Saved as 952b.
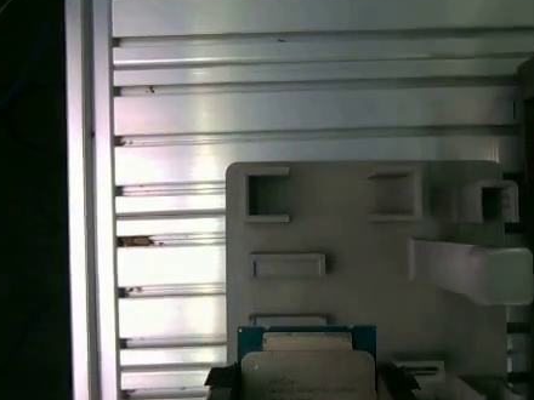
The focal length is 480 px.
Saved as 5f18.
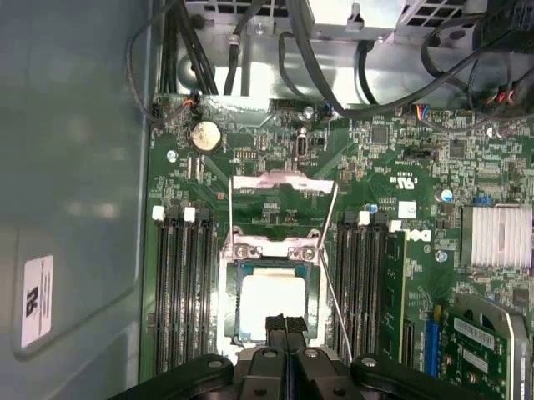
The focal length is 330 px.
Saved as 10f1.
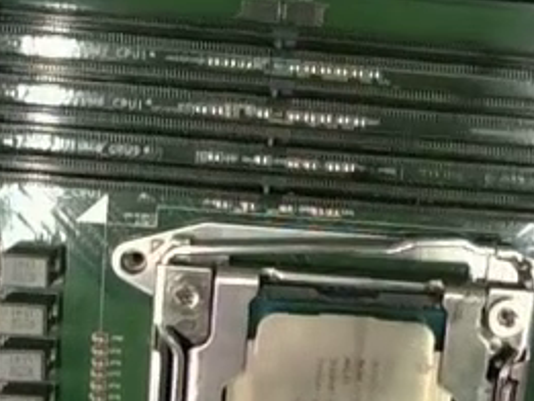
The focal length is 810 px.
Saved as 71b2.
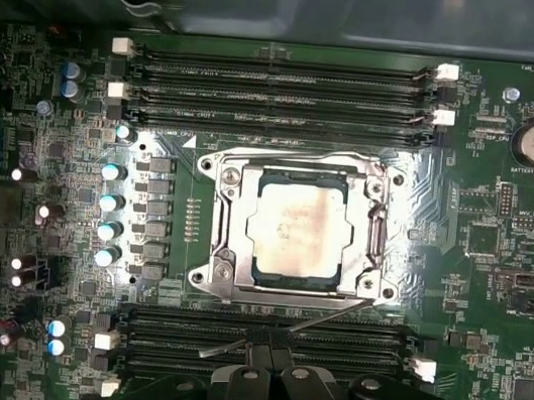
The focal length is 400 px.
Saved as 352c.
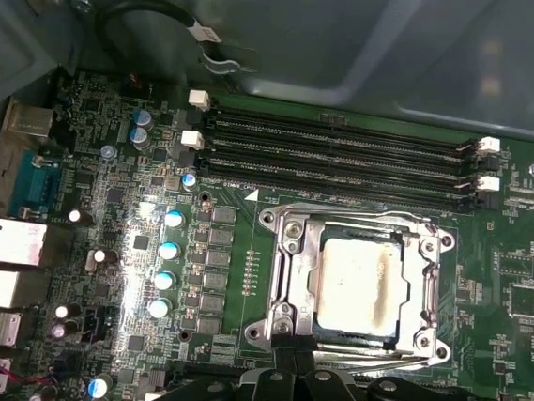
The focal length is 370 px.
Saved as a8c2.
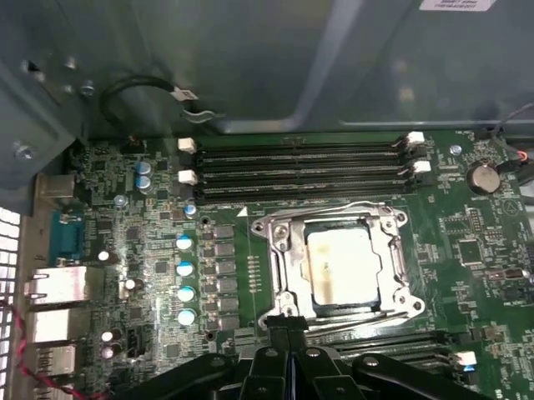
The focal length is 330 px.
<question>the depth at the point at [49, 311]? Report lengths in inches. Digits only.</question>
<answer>6.1</answer>
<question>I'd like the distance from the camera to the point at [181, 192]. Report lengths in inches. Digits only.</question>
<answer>7.4</answer>
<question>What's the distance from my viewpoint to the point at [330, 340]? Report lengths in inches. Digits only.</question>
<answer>7.6</answer>
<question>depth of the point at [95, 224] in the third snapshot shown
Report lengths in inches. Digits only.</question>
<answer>7.1</answer>
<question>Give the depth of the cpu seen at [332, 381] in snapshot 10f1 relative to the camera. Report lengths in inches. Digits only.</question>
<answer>7.0</answer>
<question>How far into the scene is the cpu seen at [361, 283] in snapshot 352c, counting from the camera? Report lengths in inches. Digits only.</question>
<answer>7.0</answer>
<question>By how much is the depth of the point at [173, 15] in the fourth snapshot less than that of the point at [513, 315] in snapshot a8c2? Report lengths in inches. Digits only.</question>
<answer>1.1</answer>
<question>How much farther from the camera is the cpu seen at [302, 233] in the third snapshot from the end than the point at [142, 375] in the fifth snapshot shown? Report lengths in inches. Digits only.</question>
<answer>1.1</answer>
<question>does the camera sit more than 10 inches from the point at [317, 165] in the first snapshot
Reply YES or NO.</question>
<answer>YES</answer>
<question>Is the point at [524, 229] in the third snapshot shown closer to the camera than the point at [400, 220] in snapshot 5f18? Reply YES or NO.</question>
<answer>YES</answer>
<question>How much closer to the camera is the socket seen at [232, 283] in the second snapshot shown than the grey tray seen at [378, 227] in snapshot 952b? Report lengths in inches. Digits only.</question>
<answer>5.4</answer>
